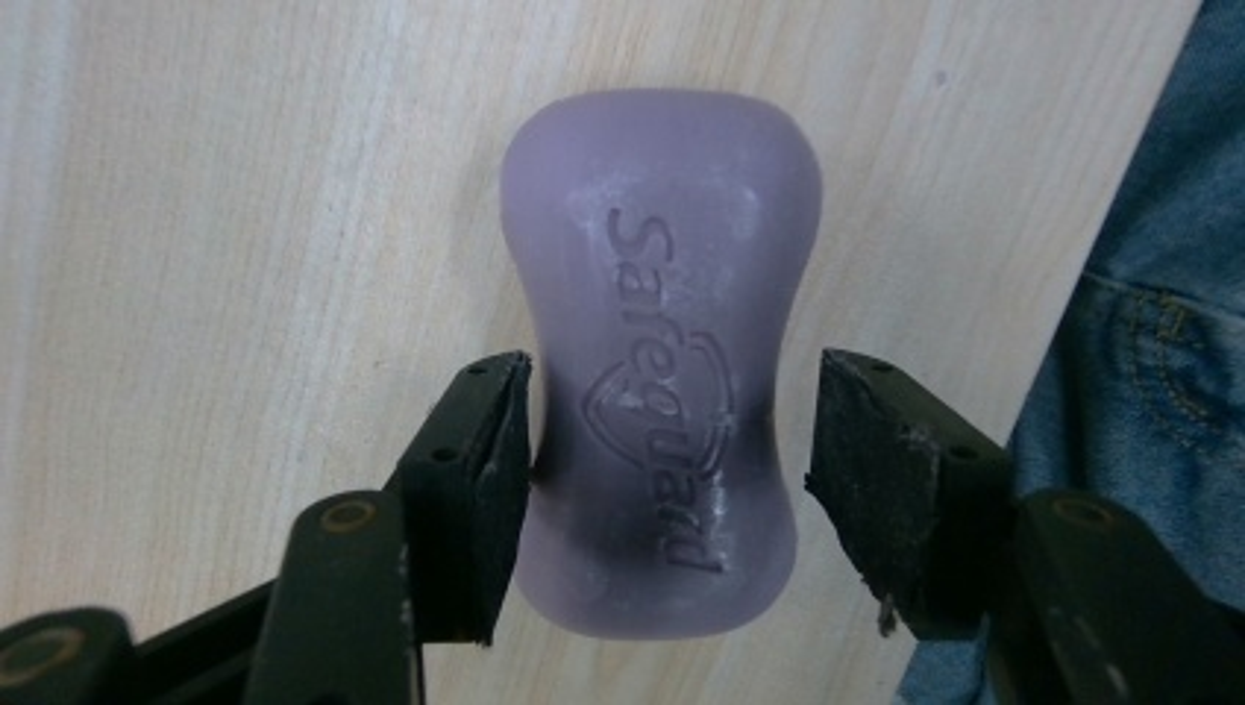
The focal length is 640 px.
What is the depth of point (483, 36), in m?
0.11
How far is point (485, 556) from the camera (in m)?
0.07
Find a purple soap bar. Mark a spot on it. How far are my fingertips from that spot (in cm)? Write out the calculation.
Where the fingertips would meet: pixel (677, 395), depth ≈ 11.4 cm
Purple soap bar: pixel (662, 180), depth ≈ 7.8 cm
Forward = object depth - fingertip depth = 7.8 - 11.4 = -3.6 cm
Right of the fingertips ≈ -0.5 cm
Down from the fingertips ≈ -2.9 cm
Distance = √(forward² + right² + down²) = √((-3.6)² + (-0.5)² + (-2.9)²) = 4.6 cm
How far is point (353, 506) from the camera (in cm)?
6.8
